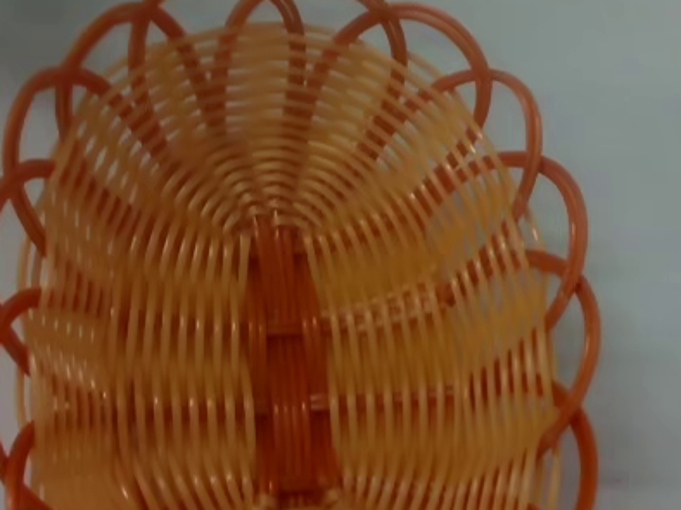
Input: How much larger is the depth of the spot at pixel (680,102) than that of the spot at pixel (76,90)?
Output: 65 millimeters more distance.
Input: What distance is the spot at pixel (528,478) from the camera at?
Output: That's 204 millimeters.
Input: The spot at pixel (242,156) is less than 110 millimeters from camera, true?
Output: No
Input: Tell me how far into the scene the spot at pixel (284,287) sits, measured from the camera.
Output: The depth is 255 millimeters.
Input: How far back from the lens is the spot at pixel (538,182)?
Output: 290 millimeters or so.
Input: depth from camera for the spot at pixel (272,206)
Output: 265 millimeters, roughly.
